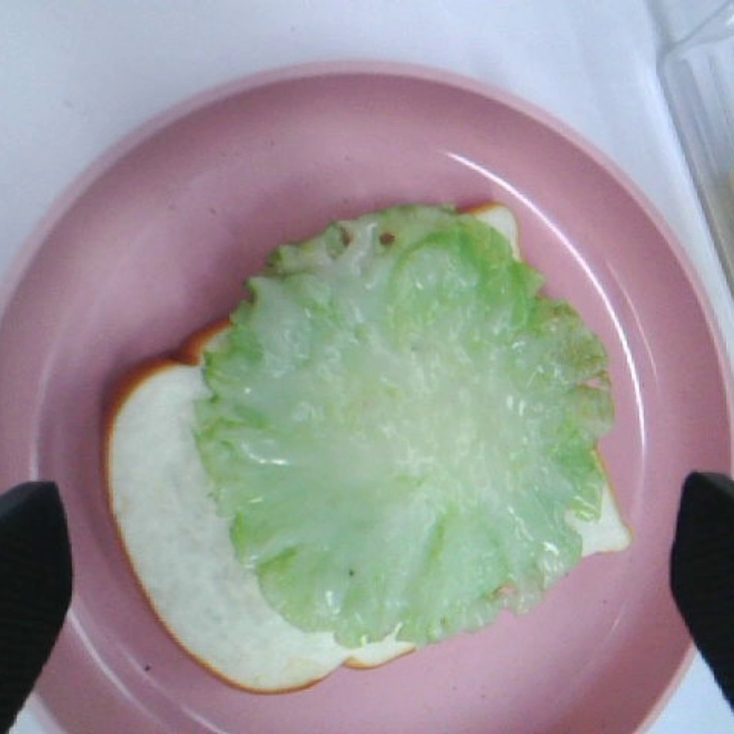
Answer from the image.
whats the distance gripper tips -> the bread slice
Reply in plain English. Something like 3.4 inches.
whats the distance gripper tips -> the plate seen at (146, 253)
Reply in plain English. Something like 4.4 inches.
